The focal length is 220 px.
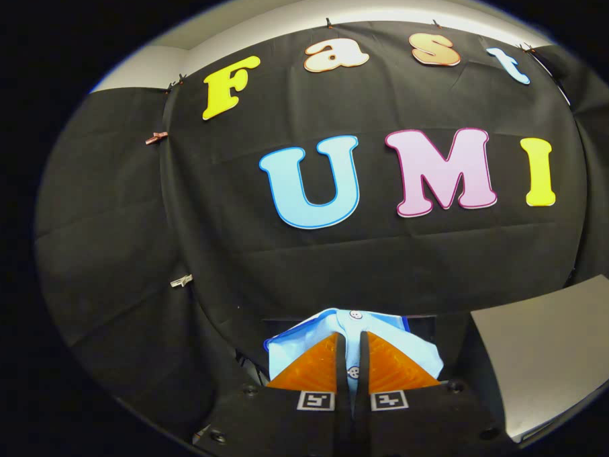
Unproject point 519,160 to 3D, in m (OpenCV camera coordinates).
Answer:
(0.713, -0.305, 0.451)

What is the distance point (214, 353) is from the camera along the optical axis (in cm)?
85.6

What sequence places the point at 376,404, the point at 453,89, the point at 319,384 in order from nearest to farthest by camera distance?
the point at 376,404, the point at 319,384, the point at 453,89

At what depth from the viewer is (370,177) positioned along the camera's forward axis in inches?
25.43

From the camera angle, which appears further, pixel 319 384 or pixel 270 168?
pixel 270 168

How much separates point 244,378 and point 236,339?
35.5cm

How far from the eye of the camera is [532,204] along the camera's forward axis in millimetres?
465

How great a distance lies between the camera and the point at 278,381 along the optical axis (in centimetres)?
7.8

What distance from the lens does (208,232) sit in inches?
33.34

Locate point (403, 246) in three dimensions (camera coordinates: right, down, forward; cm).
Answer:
(32.3, 6.8, 66.5)

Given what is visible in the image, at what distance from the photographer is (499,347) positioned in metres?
0.174

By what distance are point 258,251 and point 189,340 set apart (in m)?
0.588

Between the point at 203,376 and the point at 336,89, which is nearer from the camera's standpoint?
the point at 336,89

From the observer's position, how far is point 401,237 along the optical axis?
2.169 feet

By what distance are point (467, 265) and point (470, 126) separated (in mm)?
567

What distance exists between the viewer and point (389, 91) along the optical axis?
55.2 centimetres

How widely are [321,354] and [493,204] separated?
77.2cm

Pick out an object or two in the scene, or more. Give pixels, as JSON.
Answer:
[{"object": "flat grey panel", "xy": [552, 349]}, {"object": "black cloth wall", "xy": [121, 261]}, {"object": "light blue garment", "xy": [350, 324]}]
